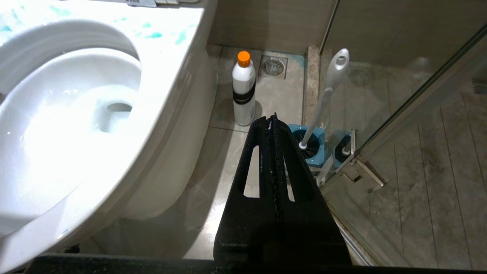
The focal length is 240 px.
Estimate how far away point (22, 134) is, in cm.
45.5
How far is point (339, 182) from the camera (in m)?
0.50
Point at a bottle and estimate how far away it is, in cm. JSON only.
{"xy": [244, 70], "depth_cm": 60.4}
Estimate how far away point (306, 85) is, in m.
0.85
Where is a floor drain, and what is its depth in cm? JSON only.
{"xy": [272, 64], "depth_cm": 94.6}
